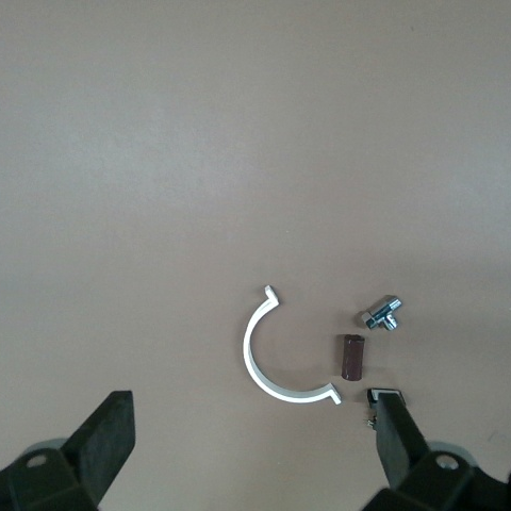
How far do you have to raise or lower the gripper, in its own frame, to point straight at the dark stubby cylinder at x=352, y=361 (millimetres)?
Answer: Shift 120 mm down.
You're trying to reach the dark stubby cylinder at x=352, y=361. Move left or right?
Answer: Right, I think.
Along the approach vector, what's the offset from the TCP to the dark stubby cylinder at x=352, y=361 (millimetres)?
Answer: Still 418 mm.
